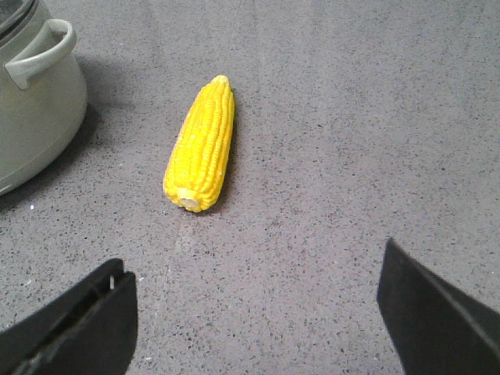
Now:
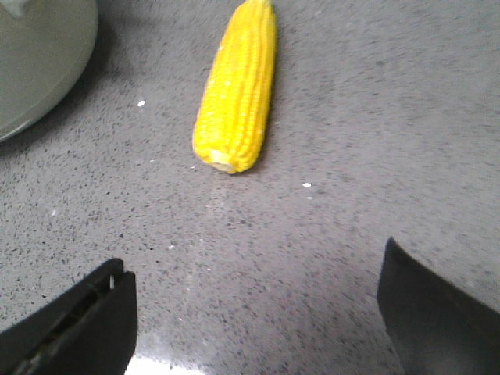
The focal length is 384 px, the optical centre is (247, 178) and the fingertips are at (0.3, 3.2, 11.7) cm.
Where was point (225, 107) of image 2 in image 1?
[190, 153]
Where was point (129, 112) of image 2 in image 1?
[109, 172]
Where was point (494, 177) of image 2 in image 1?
[418, 203]
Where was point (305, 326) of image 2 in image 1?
[263, 336]
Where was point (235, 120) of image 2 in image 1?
[198, 162]
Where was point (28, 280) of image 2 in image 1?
[3, 318]
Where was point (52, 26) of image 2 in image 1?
[50, 99]
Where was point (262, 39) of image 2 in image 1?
[222, 107]
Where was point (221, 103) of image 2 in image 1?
[187, 151]
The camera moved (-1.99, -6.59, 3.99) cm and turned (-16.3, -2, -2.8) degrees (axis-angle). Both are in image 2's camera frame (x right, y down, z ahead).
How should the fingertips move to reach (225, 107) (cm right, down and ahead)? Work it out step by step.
Match in image 1: (190, 153)
Lens distortion: small
With the camera's turn undone = (190, 153) rotated by (16.3, 2, 2.8) degrees = (205, 36)
Disparity in y = 36 - 107 = -71 px
Pixels from centre = 36 - 178 = -142 px
Depth = (focal length × move down - pixels from centre × move ahead) / disparity = (384 × (-6.59) - (-142) × 3.99) / (-71) = (-2530.56 - (-566.58)) / (-71) = -1963.98 / (-71) = 27.7 cm
Right of the camera = (x - centre x) × depth / focal length = (225 - 247) × 27.7 / 384 = -1.6 cm
Down from the camera = (y - centre y) × depth / focal length = (107 - 178) × 27.7 / 384 = -5.1 cm
From the fingertips = (right, down, depth) - fingertips = (-1.6, -5.1, 27.7) - (0.3, 3.2, 11.7) = (-1.9, -8.3, 16.0) cm
Would the fingertips close on that exact spot? no
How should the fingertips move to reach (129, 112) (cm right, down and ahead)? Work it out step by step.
Match in image 1: (109, 172)
Lens distortion: small
With the camera's turn undone = (109, 172) rotated by (16.3, 2, 2.8) degrees = (121, 53)
Disparity in y = 53 - 112 = -59 px
Pixels from centre = 53 - 178 = -125 px
Depth = (focal length × move down - pixels from centre × move ahead) / disparity = (384 × (-6.59) - (-125) × 3.99) / (-59) = (-2530.56 - (-498.75)) / (-59) = -2031.81 / (-59) = 34.4 cm
Right of the camera = (x - centre x) × depth / focal length = (129 - 247) × 34.4 / 384 = -10.6 cm
Down from the camera = (y - centre y) × depth / focal length = (112 - 178) × 34.4 / 384 = -5.9 cm
From the fingertips = (right, down, depth) - fingertips = (-10.6, -5.9, 34.4) - (0.3, 3.2, 11.7) = (-10.9, -9.1, 22.7) cm
Would the fingertips close on that exact spot? no
